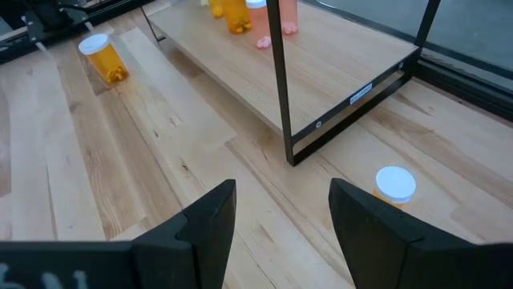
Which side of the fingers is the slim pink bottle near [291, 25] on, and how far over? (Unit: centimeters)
Right: 3.1 centimeters.
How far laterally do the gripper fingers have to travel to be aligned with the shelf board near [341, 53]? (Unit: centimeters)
Right: 8.7 centimeters.
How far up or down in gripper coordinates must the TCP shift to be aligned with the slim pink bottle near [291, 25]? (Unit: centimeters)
Up: 8.4 centimeters.
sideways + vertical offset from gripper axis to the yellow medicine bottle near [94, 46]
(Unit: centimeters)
Left: 26.1 centimeters / up: 5.8 centimeters.
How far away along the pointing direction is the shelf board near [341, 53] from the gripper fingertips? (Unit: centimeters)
23.8 centimeters.
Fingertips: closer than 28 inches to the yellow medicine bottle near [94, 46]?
Yep.
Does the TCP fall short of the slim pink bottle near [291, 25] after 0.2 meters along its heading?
Yep.
